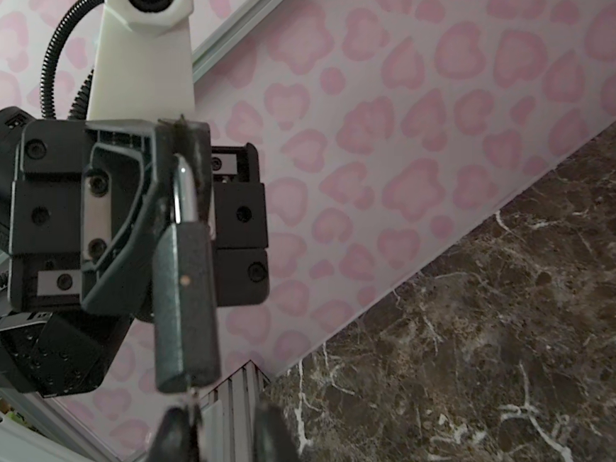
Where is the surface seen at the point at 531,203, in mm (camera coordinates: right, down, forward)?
(265, -39, 653)

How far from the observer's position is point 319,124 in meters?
0.67

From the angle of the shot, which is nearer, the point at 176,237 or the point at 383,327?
the point at 176,237

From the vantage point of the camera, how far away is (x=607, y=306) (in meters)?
0.50

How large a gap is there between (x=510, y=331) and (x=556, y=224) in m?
0.14

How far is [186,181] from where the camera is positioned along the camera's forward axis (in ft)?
0.37

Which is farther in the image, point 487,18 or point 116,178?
point 487,18

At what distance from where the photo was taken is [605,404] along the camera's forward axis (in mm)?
449

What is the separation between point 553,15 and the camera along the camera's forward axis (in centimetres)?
66.5

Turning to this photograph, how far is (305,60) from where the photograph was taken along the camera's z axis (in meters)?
0.63

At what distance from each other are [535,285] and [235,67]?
0.42 metres

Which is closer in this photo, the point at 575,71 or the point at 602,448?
the point at 602,448

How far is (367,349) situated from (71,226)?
0.52m

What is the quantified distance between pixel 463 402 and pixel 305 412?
0.20 m

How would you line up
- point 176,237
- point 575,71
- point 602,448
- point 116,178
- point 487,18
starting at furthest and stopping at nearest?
point 575,71 > point 487,18 > point 602,448 > point 116,178 > point 176,237

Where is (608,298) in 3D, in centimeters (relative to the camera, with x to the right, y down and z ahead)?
(26.4, 5.1, 50.6)

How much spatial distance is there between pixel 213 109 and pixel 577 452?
49.4 cm

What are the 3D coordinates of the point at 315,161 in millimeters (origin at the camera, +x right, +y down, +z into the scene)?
(5, -96, 688)

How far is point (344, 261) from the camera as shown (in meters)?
0.75

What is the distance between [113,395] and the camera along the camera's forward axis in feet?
2.53

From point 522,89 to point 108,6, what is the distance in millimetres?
646

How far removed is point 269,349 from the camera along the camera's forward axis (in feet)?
2.60

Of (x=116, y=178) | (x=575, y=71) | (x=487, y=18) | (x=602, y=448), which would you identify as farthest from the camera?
(x=575, y=71)
